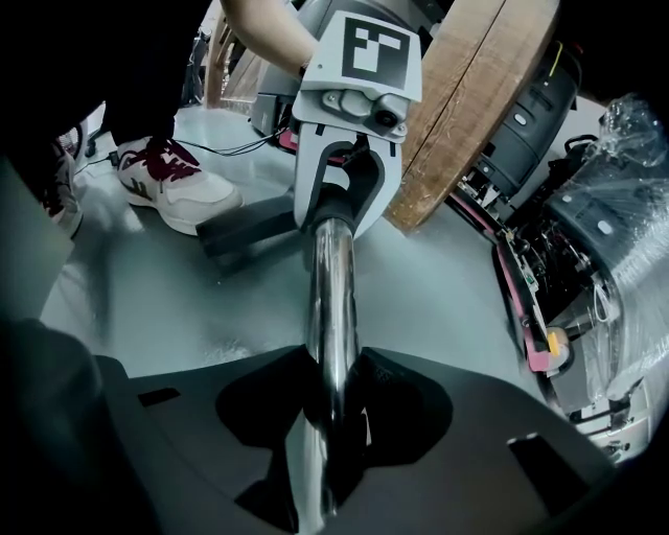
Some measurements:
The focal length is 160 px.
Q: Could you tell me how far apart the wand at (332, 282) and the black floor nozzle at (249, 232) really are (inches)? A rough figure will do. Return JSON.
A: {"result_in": 4}
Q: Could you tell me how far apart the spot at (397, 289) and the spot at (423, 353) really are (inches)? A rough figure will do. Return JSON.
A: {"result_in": 4}
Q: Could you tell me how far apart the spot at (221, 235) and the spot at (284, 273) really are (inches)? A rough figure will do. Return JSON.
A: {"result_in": 3}
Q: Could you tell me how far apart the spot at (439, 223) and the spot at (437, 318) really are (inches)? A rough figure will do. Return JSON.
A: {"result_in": 14}
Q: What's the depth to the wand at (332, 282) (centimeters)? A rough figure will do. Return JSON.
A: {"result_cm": 10}
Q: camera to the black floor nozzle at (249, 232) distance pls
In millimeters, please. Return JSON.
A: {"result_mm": 141}
